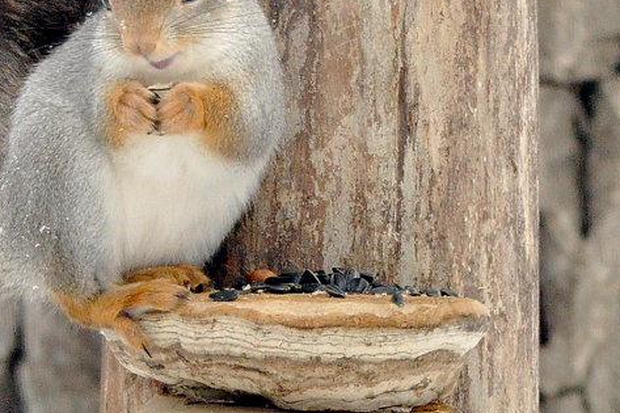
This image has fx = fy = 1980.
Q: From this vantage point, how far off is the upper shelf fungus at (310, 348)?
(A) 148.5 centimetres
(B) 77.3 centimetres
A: B
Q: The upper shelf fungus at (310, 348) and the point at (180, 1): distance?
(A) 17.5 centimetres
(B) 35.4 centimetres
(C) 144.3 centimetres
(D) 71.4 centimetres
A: A
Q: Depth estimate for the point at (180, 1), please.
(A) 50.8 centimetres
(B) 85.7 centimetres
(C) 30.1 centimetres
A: B
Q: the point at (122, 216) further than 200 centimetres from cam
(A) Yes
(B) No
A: B
